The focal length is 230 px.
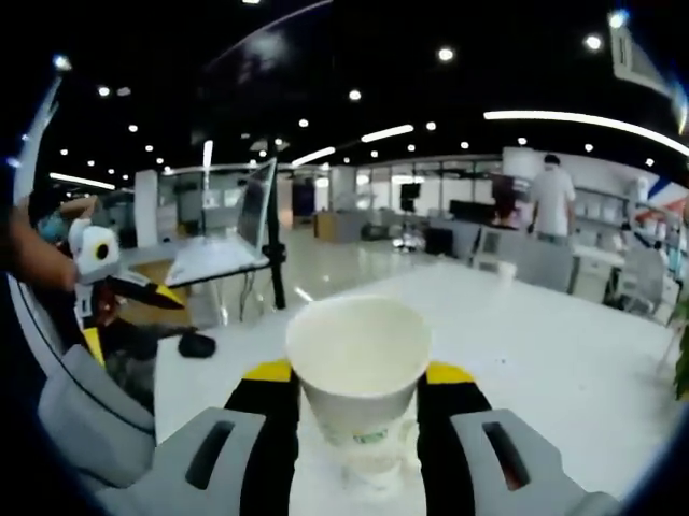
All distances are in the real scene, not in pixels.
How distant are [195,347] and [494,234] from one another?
217.3cm

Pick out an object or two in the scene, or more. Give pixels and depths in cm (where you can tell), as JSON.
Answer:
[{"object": "white paper cup", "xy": [359, 355]}, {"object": "grey chair", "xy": [92, 430]}, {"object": "stand", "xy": [277, 255], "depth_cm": 69.5}]

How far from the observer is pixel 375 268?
3740mm

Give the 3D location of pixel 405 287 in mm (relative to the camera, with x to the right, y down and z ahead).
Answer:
(173, 90, 777)

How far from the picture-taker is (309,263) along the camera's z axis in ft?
12.911

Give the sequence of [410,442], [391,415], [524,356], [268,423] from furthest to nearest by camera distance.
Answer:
[524,356] > [410,442] > [391,415] > [268,423]

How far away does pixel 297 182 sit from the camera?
5.962 metres

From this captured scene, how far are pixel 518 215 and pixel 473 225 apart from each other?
4.440 ft

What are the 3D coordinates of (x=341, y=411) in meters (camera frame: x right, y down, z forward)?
(-0.006, 0.060, 0.078)

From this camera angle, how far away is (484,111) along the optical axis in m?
2.768

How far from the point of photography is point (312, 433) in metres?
0.240

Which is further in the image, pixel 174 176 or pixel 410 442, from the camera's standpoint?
pixel 174 176

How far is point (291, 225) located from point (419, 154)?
4.030m

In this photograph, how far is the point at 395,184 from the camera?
221.75 inches

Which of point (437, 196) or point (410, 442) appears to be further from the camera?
point (437, 196)

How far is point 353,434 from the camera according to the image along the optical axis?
0.088m

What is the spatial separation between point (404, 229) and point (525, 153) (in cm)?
352.0

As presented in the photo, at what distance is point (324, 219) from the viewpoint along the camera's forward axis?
5.518m
